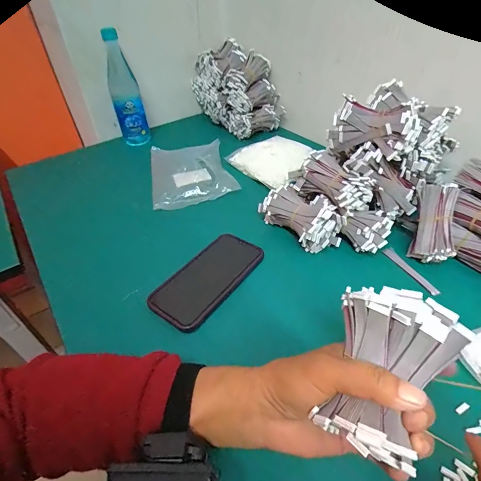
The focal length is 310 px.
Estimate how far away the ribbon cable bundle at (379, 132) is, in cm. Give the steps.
Opposite edges: (333, 120), (418, 134)
Physical span: about 11.4 cm
Span in the image = sqrt((418 - 333)^2 + (134 - 120)^2) = 86 px
Depth = focal length * physical span / span in the image = 310 * 11.4 / 86 = 41.1 cm
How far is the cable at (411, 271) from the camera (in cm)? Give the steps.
Opposite edges: (385, 248), (437, 295)
Physical span: about 9.3 cm
Span in the image = sqrt((437 - 385)^2 + (295 - 248)^2) = 70 px
Depth = focal length * physical span / span in the image = 310 * 9.3 / 70 = 41.2 cm
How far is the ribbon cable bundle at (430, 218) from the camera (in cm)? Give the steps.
Opposite edges: (435, 184), (430, 263)
Physical span: about 10.3 cm
Span in the image = sqrt((435 - 430)^2 + (263 - 184)^2) = 79 px
Depth = focal length * physical span / span in the image = 310 * 10.3 / 79 = 40.4 cm
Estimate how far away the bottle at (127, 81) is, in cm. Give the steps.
Opposite edges: (107, 27), (139, 145)
Physical span: about 26.8 cm
Span in the image = sqrt((139 - 107)^2 + (145 - 27)^2) = 122 px
Depth = focal length * physical span / span in the image = 310 * 26.8 / 122 = 68.1 cm
